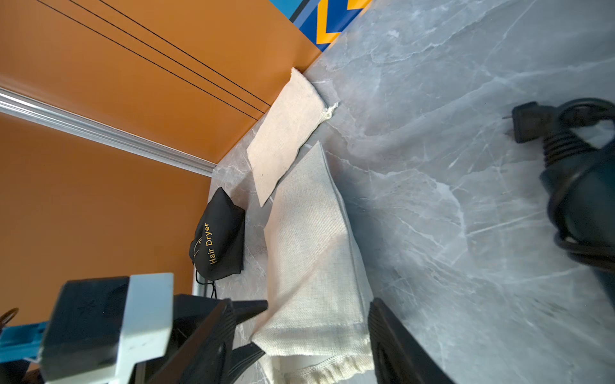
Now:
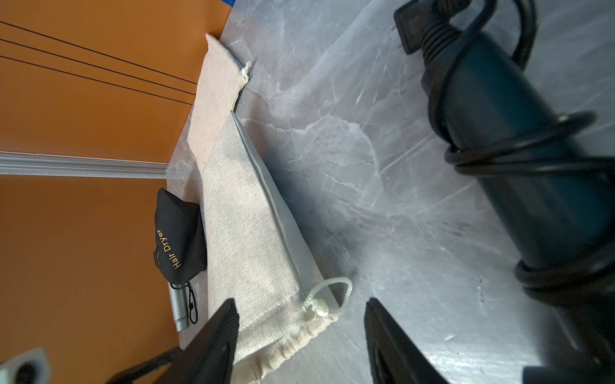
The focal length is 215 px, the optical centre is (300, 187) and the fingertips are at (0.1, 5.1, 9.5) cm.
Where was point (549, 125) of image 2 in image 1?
out of view
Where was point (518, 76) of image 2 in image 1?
out of view
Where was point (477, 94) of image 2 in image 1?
[608, 203]
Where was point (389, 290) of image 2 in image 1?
[460, 348]
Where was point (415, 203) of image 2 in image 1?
[503, 272]
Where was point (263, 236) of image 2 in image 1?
[337, 256]
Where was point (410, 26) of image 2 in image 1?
[527, 123]
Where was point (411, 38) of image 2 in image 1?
[525, 132]
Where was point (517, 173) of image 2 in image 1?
out of view
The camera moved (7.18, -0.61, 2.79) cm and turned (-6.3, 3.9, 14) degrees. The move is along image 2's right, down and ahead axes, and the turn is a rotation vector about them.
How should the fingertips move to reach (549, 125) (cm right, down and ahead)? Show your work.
Same point in image 1: out of view, so can't triangulate
Depth by eye ≈ 7.8 cm
Right of the camera = (x - centre x) * depth / focal length = (549 - 300) * 7.8 / 215 = 9.0 cm
Down from the camera = (y - centre y) * depth / focal length = (125 - 187) * 7.8 / 215 = -2.2 cm
Offset = (right, down, depth) - fingertips = (9.0, -2.2, 7.8) - (0.1, 5.1, 9.5) = (8.9, -7.3, -1.7) cm
Between the fingers? no
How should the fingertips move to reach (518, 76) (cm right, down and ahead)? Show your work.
Same point in image 1: out of view, so can't triangulate
Depth by eye ≈ 8.8 cm
Right of the camera ≈ 8.9 cm
Down from the camera ≈ -4.2 cm
Offset = (right, down, depth) - fingertips = (8.9, -4.2, 8.8) - (0.1, 5.1, 9.5) = (8.8, -9.3, -0.7) cm
Between the fingers? no
